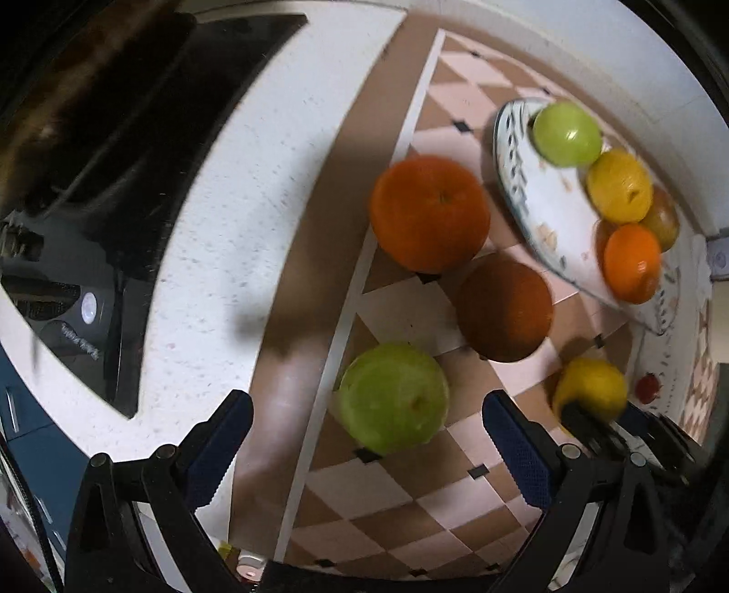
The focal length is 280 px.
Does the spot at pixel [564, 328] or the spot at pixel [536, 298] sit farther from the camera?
The spot at pixel [564, 328].
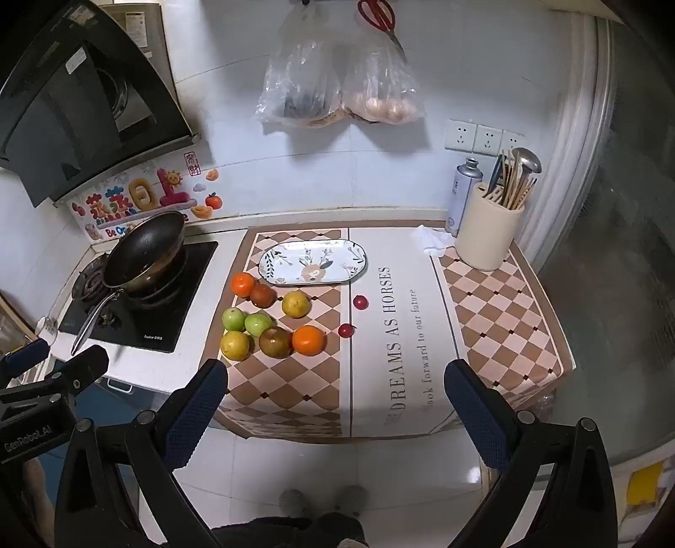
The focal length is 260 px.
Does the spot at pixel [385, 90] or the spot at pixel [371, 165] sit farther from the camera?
The spot at pixel [371, 165].
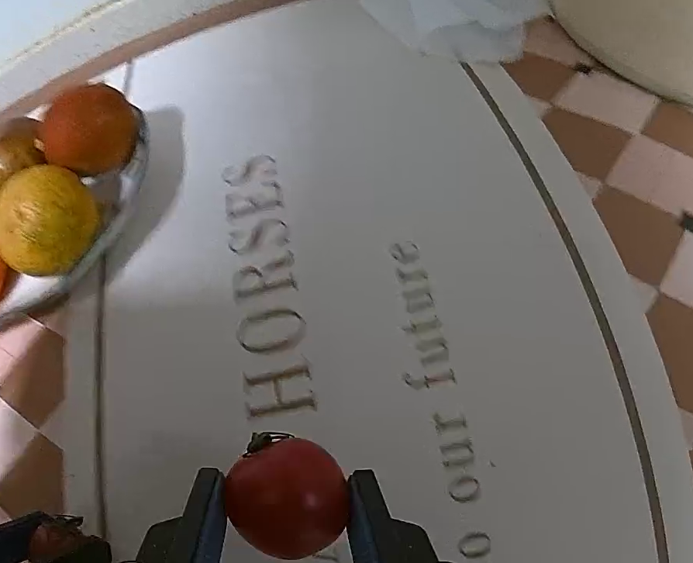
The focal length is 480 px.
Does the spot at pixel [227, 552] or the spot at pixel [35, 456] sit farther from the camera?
The spot at pixel [35, 456].
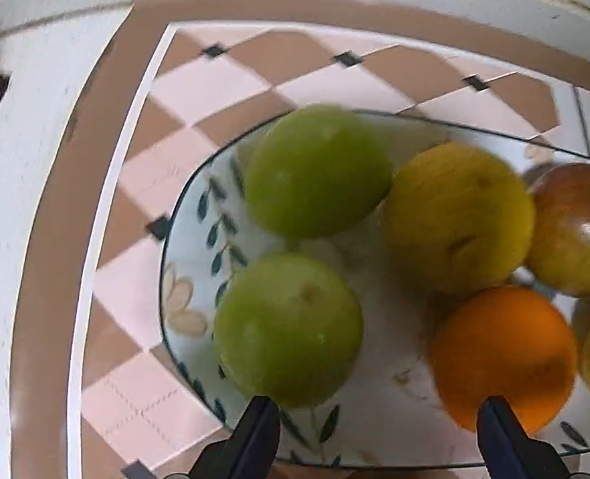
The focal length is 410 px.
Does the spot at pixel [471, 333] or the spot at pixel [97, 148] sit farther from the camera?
The spot at pixel [97, 148].
